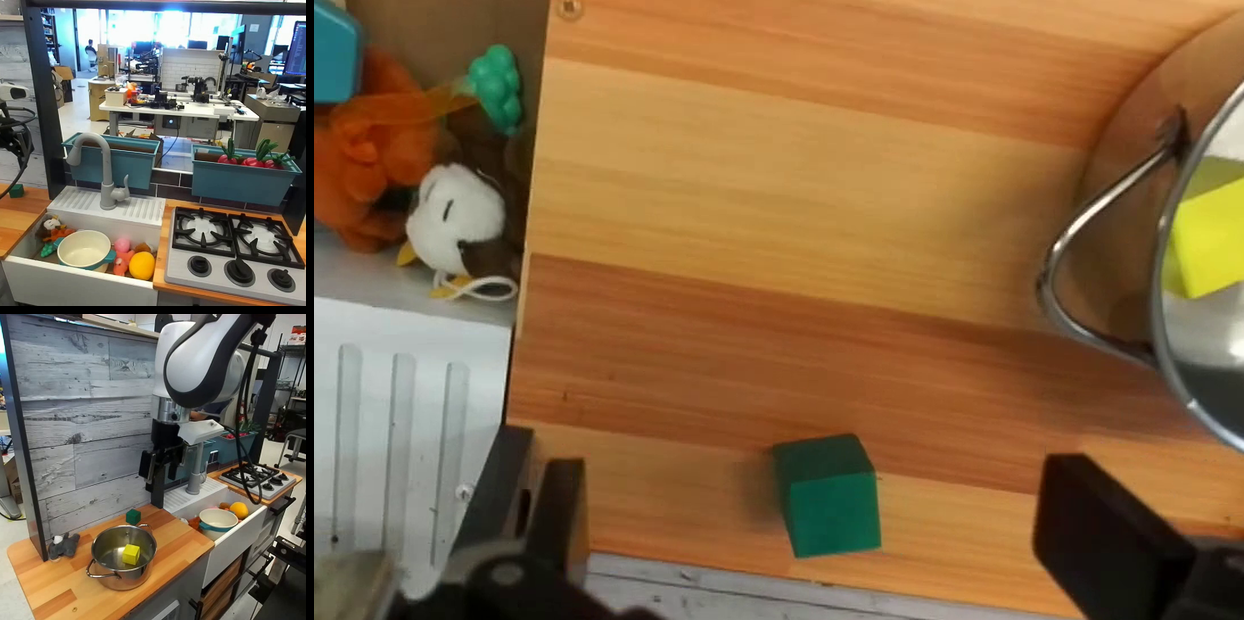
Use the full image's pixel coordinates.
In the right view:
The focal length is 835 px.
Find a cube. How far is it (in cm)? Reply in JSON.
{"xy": [830, 507], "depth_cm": 28.2}
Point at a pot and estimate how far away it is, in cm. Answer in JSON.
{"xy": [1127, 159], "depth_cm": 23.2}
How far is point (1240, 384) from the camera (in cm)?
25.1
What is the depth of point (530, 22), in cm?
33.3
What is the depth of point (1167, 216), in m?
0.207
